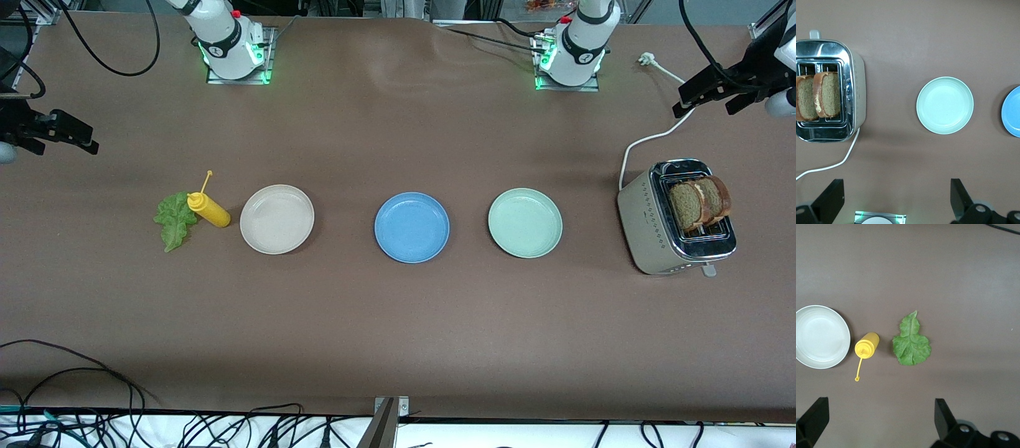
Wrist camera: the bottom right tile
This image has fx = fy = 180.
From where the camera stands, is the beige plate at (818, 336) or the yellow squeeze bottle at (867, 345) closer?

yellow squeeze bottle

How distant is the beige plate at (818, 336) from the yellow squeeze bottle at (867, 345) in centimetres? Leave out the unit.

23.4

I'd like the distance from the camera to the green lettuce leaf at (911, 343). (in centimetres) Leave out the unit.

55.6

So how far away from us is the surface at (922, 406) in this picture in centimetres? Leave out the unit.

61.3

Let me check the distance from the green lettuce leaf at (911, 343) to the surface at (799, 320). (in centimetres) Leave out the unit.

35.2

distance from camera to the surface at (797, 390) in centimetres? Leave out the unit.

58.3

How much distance separates the camera from the surface at (803, 360) in centimetres? Leave out the unit.

54.9

